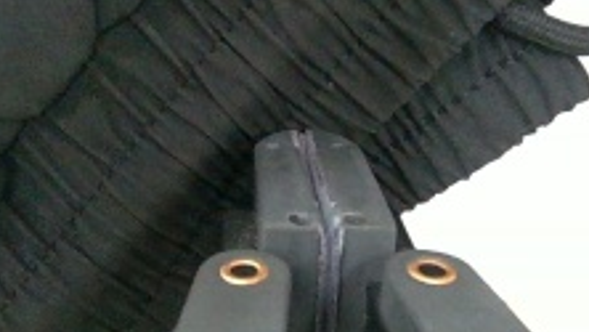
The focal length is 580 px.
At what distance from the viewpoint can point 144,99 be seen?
9.9 cm

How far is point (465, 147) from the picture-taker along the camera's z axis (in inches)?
4.33

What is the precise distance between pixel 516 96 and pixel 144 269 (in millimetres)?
75

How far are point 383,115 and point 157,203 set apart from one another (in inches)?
1.67

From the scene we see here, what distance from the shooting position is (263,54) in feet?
0.324

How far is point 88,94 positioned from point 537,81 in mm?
80

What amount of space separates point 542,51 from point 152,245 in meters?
0.078

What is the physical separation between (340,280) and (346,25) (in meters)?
0.044

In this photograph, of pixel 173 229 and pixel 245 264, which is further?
pixel 173 229

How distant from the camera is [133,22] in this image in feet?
0.319

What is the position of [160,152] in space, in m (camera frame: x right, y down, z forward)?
(-0.024, -0.002, 0.099)

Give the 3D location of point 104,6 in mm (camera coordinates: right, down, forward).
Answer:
(-32, -27, 93)

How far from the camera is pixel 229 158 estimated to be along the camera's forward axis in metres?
0.103

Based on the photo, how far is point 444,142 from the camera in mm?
110

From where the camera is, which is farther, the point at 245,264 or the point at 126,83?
the point at 126,83

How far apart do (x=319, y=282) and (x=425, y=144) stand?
0.041 m

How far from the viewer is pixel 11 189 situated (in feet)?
0.328

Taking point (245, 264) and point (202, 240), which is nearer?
point (245, 264)

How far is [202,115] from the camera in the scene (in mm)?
99

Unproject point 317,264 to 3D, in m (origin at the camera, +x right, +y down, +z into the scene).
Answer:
(0.003, 0.013, 0.079)

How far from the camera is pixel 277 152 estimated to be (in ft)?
0.311
